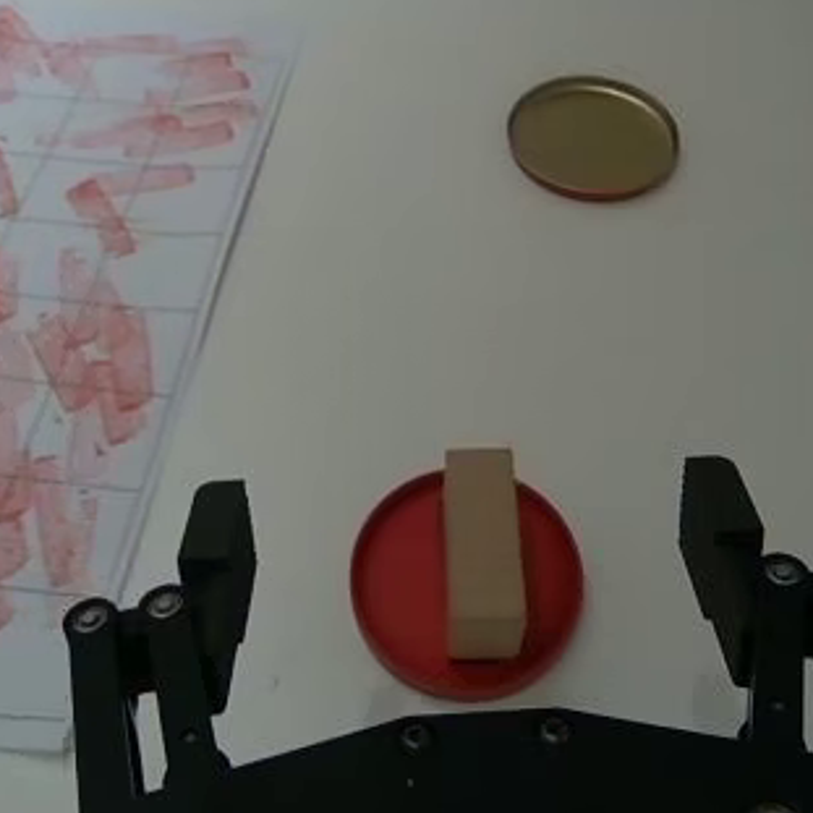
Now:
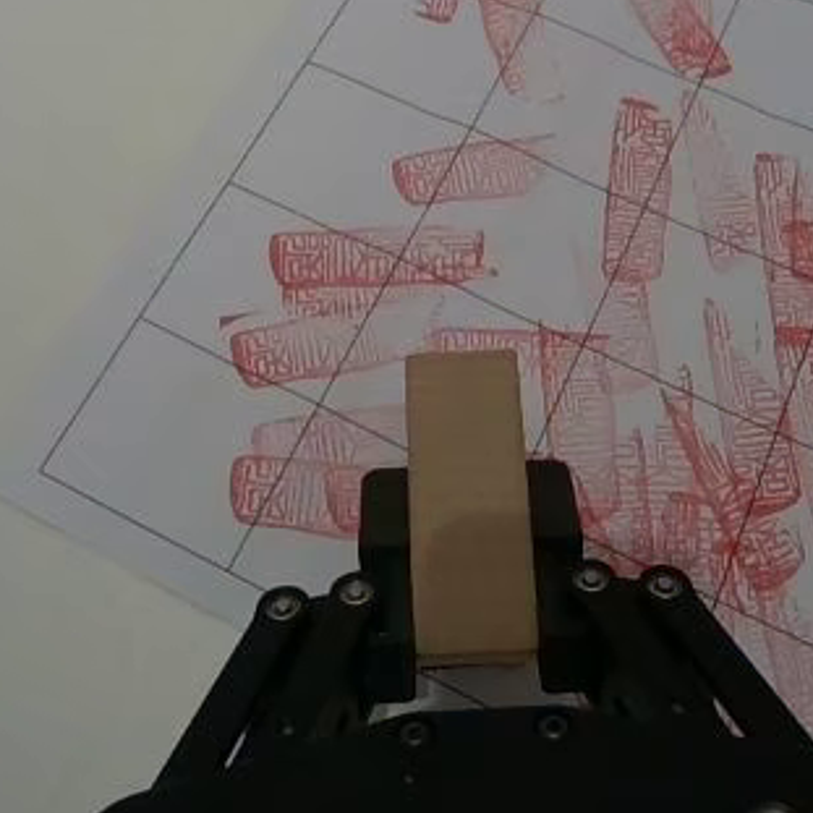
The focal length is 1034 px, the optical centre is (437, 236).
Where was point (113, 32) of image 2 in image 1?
out of view
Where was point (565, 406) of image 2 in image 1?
out of view
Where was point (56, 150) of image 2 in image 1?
out of view
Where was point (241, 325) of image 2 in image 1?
out of view
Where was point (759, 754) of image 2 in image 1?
on the gripper
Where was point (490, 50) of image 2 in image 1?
out of view
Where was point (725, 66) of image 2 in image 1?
out of view
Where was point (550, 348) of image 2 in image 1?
out of view
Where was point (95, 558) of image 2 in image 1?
out of view
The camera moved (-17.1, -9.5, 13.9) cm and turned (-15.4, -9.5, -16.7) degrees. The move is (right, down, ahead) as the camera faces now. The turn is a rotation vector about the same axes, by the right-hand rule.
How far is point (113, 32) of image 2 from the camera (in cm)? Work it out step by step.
Match in image 1: out of view, so can't triangulate
Depth ~ 21.6 cm
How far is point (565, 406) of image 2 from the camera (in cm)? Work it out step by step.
Match in image 1: out of view, so can't triangulate
Depth ~ 18.6 cm
